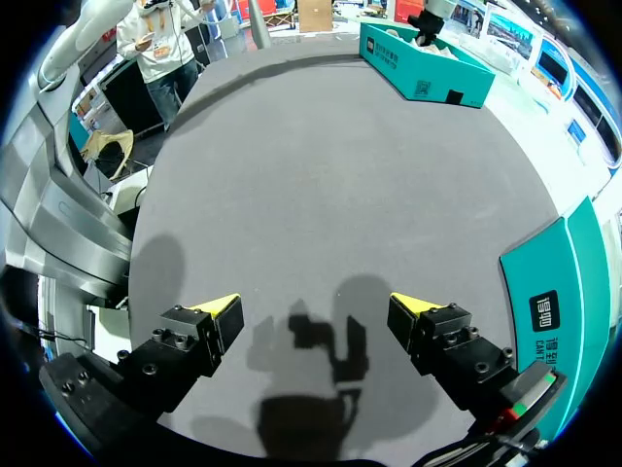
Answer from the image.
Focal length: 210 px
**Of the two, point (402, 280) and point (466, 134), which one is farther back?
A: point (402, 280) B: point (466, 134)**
B

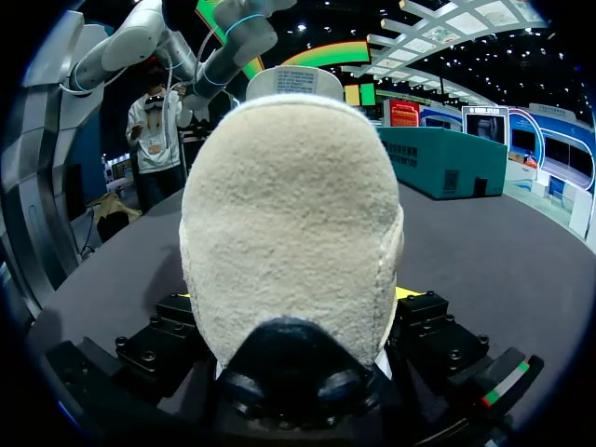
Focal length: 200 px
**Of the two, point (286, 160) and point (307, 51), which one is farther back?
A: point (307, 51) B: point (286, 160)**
A

